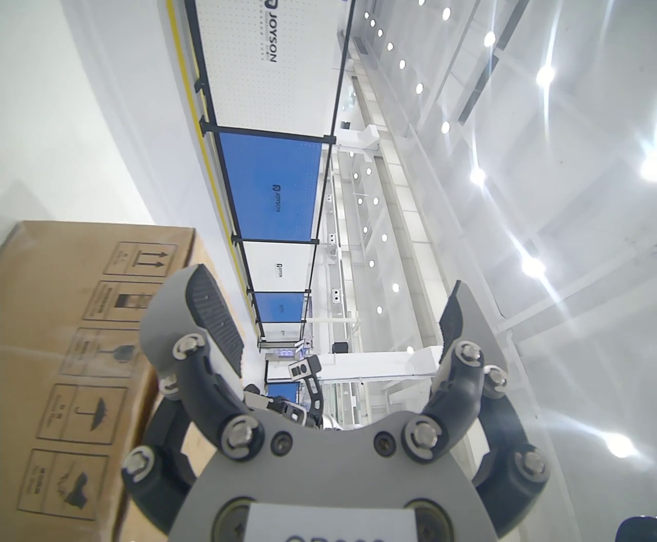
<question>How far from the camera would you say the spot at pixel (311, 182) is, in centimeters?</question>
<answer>254.5 centimeters.</answer>
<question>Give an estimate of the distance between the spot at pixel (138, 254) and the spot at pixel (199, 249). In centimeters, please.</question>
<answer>4.7 centimeters.</answer>
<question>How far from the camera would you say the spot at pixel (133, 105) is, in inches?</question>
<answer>45.8 inches.</answer>
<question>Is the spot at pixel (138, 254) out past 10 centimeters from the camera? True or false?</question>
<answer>True.</answer>
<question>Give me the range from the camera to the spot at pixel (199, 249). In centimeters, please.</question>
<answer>22.8 centimeters.</answer>
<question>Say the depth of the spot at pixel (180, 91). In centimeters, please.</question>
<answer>160.9 centimeters.</answer>
